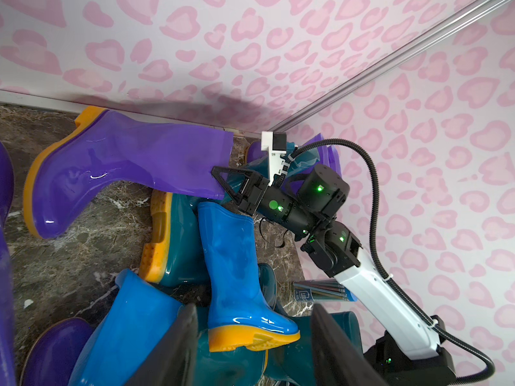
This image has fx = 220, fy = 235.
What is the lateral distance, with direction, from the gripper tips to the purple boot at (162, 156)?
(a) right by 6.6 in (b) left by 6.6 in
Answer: (b) left by 6.6 in
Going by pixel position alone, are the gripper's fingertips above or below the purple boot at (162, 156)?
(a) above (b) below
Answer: (b) below
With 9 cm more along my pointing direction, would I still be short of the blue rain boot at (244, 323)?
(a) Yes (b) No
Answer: (a) Yes
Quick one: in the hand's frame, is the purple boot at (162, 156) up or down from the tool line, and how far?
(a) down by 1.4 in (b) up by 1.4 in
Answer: (a) down by 1.4 in
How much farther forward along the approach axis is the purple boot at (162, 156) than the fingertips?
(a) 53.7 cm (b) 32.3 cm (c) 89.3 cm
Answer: (b) 32.3 cm
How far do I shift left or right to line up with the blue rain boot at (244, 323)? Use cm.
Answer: left by 1.5 cm
